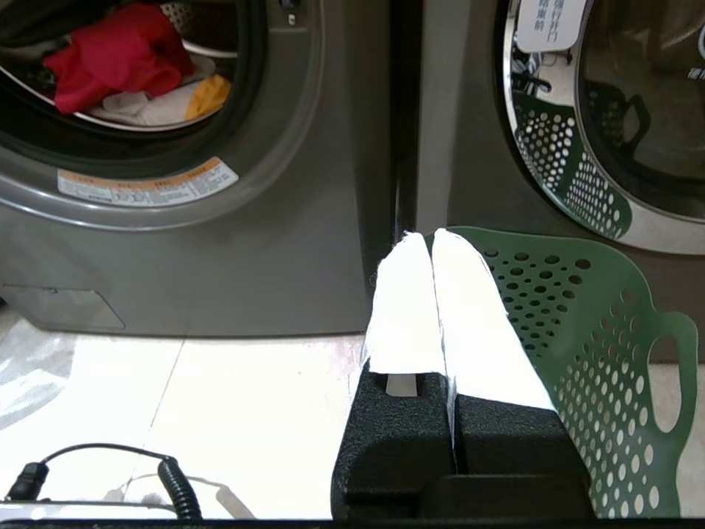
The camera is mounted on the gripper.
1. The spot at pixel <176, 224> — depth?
64.5 cm
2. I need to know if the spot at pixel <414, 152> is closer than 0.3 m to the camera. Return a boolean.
false
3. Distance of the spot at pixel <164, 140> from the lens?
66.1 cm
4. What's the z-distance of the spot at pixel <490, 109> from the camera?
46.1 cm
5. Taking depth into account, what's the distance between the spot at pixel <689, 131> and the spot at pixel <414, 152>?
28.7 cm
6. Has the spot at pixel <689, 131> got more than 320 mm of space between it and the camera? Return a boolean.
true
